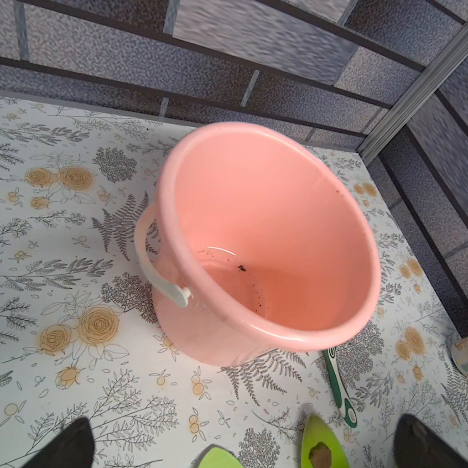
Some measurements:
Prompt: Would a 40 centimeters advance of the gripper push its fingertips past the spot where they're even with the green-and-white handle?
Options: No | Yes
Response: Yes

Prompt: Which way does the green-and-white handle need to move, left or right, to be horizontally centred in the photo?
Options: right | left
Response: left

